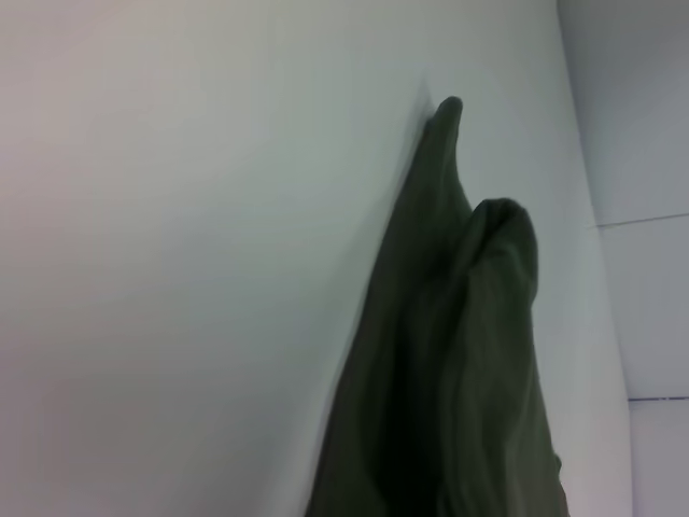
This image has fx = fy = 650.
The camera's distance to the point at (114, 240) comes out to 11.5 centimeters.
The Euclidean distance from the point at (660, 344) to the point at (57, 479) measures 114.3 centimeters.
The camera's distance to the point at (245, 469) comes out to 14.1 centimeters.
